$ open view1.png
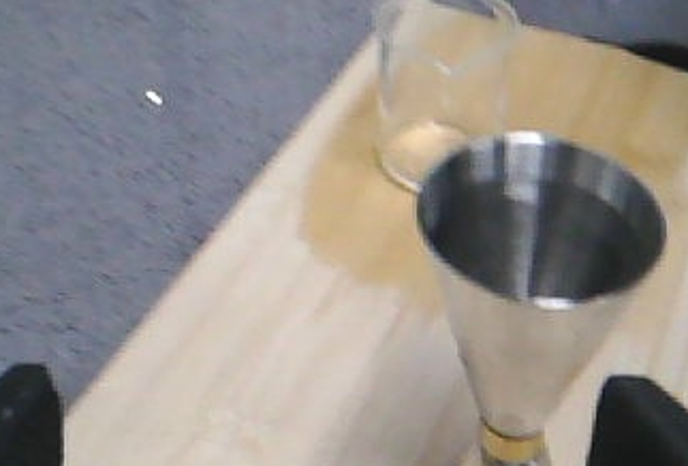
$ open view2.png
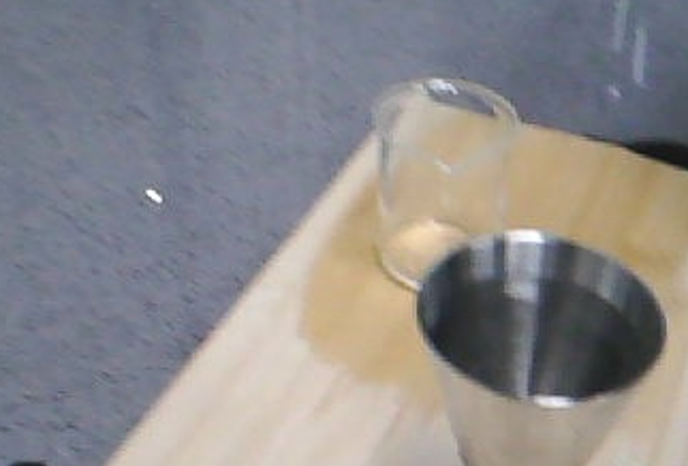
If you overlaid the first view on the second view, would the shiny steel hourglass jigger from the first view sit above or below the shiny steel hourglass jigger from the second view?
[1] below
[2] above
[2] above

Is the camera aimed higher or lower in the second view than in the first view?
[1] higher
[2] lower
[1] higher

